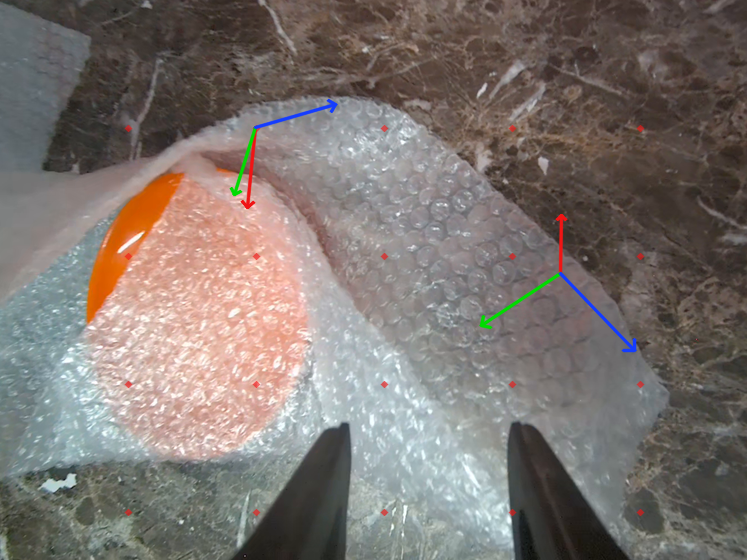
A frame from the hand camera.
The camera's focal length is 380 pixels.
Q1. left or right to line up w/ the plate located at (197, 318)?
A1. left

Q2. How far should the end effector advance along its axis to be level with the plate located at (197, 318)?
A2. 3.8 in

